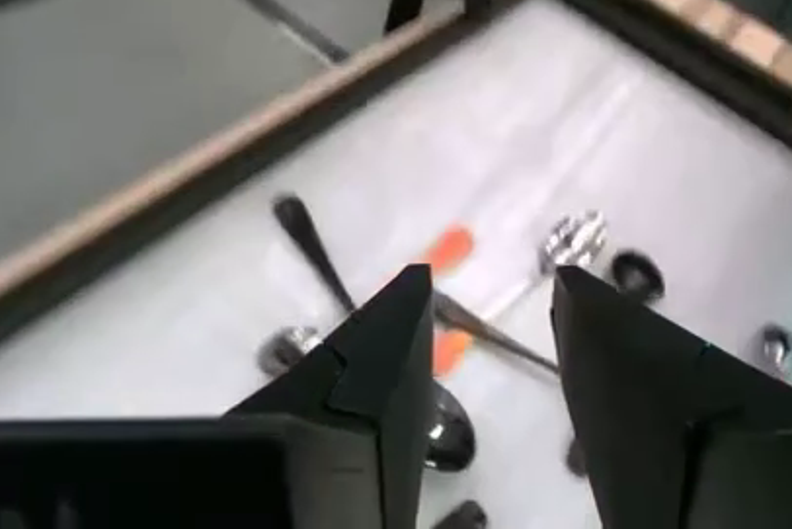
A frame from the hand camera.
**Held up as a printed transparency and seen from its printed side, which side of the dark handle seen at (293,215) would the black-handled spoon seen at (453,434) be on, left or right?**
right

**If something is placed just right of the black-handled spoon seen at (453,434) in the picture, is it on the side of the black-handled spoon seen at (453,434) that faces the dark handle seen at (293,215)?**
no

**Picture a shutter sliding up over the image from the bottom. Which gets covered first: the dark handle seen at (293,215) or the black-handled spoon seen at (453,434)?**
the black-handled spoon

